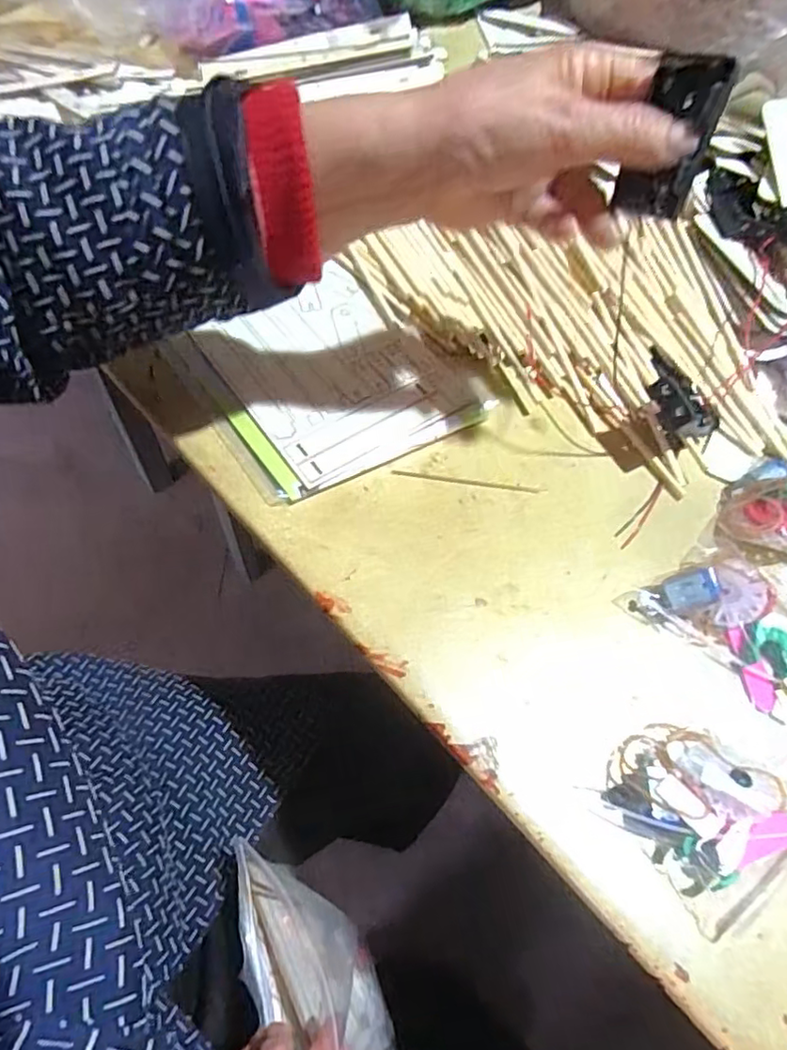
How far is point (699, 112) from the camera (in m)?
0.254
